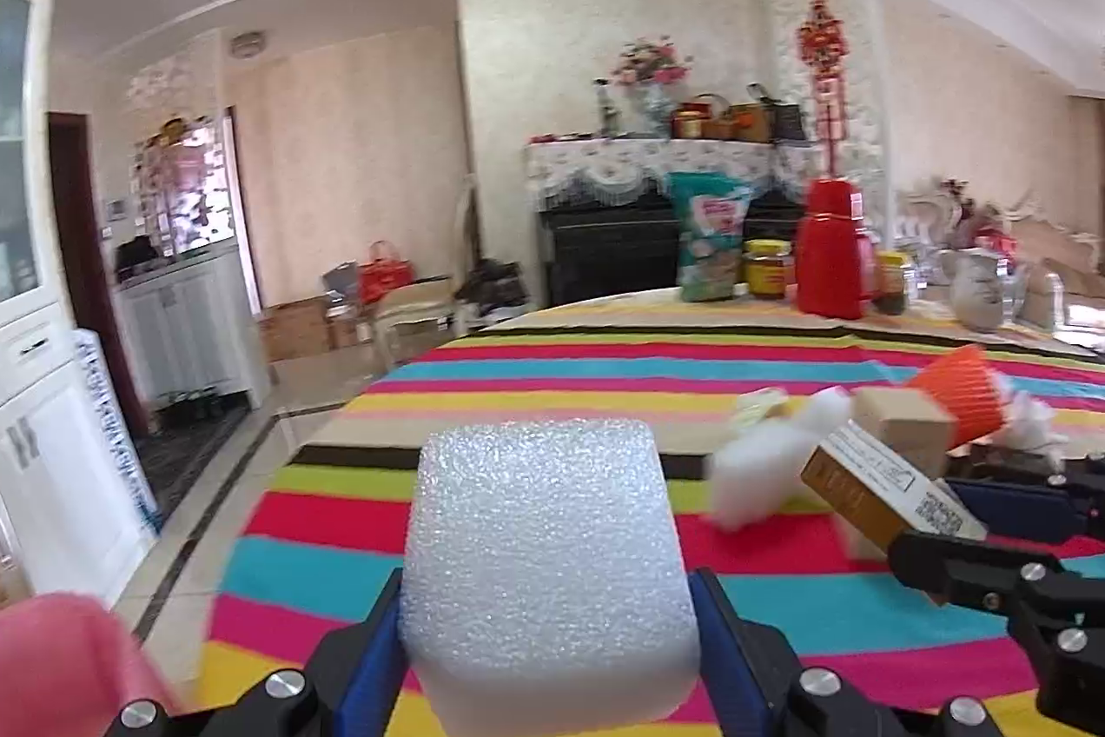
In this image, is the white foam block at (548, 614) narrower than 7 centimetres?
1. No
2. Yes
2.
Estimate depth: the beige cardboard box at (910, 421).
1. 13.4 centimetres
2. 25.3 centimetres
2.
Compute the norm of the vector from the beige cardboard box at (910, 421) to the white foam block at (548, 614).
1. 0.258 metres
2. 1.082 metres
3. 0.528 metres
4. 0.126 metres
1.
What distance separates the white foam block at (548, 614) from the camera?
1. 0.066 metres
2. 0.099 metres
2.
